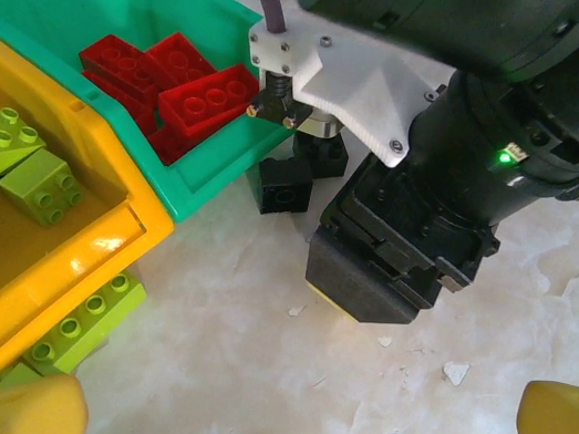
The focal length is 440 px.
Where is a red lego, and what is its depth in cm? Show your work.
Pixel: (174, 62)
Edges: (157, 82), (194, 49)
Size in the image = sqrt((194 - 157)**2 + (82 - 49)**2) = 50 px
True size ~ 3.5 cm
Distance from the camera = focal length * true size / size in the image = 440 * 3.5 / 50 = 30.8 cm
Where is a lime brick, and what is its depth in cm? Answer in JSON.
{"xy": [70, 341], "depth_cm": 21.5}
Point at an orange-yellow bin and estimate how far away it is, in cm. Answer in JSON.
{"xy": [7, 252], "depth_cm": 25.2}
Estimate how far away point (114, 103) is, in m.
0.216
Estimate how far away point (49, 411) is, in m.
0.082
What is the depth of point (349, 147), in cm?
32.6
